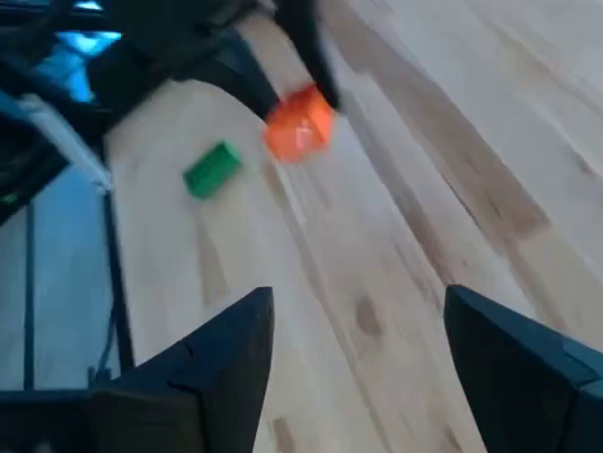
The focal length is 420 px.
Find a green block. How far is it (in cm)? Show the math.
Position in the image: (217, 165)
Endpoints: (189, 191), (235, 150)
Apparent span = sqrt((235 - 189)^2 + (191 - 150)^2) = 62 px
True span: about 6.8 cm
Depth = focal length * true span / apparent span = 420 * 6.8 / 62 = 46.1 cm
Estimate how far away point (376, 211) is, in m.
0.36
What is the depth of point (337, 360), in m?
0.33
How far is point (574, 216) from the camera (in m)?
0.29
